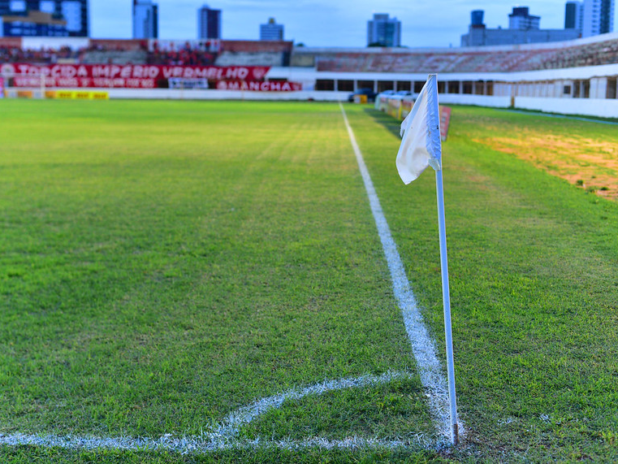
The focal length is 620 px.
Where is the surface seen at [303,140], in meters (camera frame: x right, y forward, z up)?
(-0.19, 21.06, 3.12)

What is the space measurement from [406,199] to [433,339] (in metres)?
5.62

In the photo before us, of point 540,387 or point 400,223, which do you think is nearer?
point 540,387

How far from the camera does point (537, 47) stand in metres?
77.6

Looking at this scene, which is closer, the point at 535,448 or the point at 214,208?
the point at 535,448

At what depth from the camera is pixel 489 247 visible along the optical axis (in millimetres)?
6822

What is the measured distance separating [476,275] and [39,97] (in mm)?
70747

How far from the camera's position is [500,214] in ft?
28.3

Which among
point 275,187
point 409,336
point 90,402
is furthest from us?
point 275,187

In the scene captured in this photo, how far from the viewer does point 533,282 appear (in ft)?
18.2

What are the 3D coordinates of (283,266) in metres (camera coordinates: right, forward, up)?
(-0.25, 6.24, -0.35)

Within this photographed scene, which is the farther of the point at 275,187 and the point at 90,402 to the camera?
the point at 275,187

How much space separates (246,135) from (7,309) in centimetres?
1793

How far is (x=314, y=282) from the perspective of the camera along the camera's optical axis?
18.8 ft

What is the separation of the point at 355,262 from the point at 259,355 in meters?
2.35

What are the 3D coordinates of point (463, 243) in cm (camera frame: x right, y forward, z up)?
(175, 701, -13)

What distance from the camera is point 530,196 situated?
10.1 meters

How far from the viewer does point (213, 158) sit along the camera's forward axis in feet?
50.5

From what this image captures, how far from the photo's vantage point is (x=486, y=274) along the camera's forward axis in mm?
5799

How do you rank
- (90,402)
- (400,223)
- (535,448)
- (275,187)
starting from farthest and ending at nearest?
1. (275,187)
2. (400,223)
3. (90,402)
4. (535,448)

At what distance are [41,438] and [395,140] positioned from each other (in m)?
18.5

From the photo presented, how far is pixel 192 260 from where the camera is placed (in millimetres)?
6529

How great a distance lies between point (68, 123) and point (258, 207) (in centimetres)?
2157
